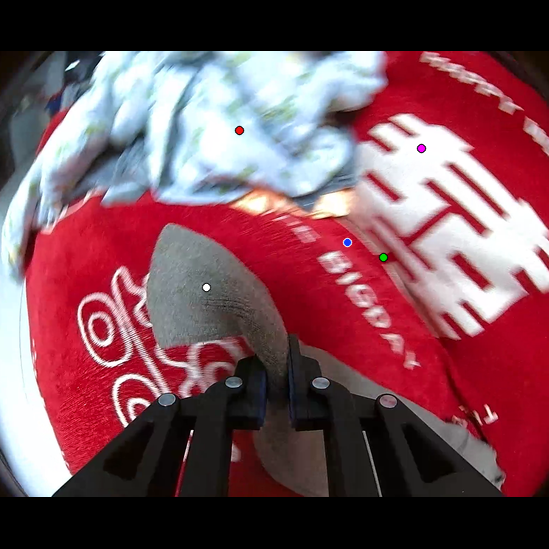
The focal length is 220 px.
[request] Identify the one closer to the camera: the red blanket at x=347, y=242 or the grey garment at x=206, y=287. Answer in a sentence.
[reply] The grey garment is the nearer one.
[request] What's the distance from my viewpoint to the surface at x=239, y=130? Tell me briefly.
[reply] Roughly 23.6 centimetres from the viewpoint.
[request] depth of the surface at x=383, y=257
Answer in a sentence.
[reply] It's about 33.4 centimetres away.
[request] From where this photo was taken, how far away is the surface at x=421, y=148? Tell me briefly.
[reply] About 23.9 centimetres.
